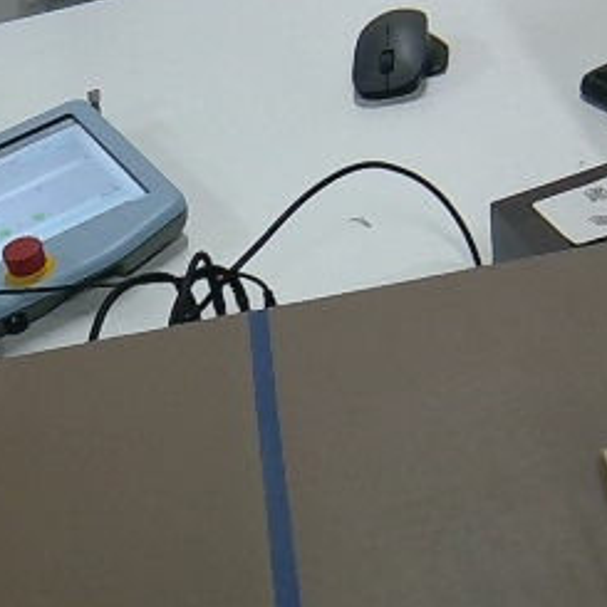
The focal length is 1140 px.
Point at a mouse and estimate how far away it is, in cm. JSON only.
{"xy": [400, 53], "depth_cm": 89.4}
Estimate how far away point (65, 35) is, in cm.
113.4
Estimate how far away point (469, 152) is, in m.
0.822
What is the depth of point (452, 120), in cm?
85.7
